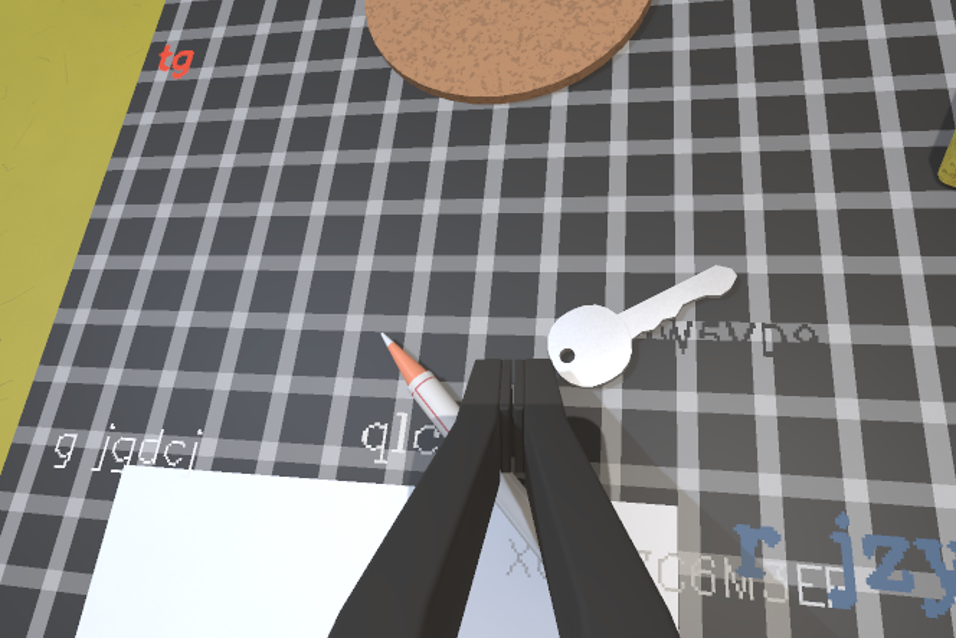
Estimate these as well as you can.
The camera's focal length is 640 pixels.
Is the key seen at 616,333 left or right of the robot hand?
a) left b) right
b) right
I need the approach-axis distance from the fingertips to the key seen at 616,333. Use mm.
8 millimeters
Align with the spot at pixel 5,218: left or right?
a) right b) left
b) left
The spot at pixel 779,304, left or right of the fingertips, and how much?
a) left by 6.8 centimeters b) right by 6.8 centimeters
b) right by 6.8 centimeters
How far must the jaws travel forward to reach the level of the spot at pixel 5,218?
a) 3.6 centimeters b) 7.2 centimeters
b) 7.2 centimeters
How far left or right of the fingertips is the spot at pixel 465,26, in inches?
left by 0.7 inches
